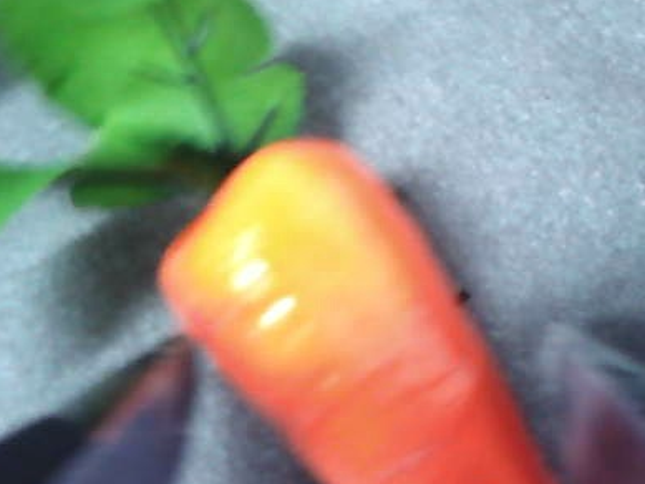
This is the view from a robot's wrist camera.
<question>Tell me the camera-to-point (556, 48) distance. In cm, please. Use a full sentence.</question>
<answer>Point (556, 48) lies at roughly 16 cm from the camera.</answer>
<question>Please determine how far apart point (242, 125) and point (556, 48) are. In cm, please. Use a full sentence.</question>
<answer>The Euclidean distance from point (242, 125) to point (556, 48) measures 7 cm.</answer>
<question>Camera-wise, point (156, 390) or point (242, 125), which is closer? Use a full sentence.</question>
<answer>Between point (156, 390) and point (242, 125), the one that comes first in depth is point (156, 390).</answer>
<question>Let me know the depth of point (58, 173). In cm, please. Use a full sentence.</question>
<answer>The distance between the lens and point (58, 173) is 13 cm.</answer>
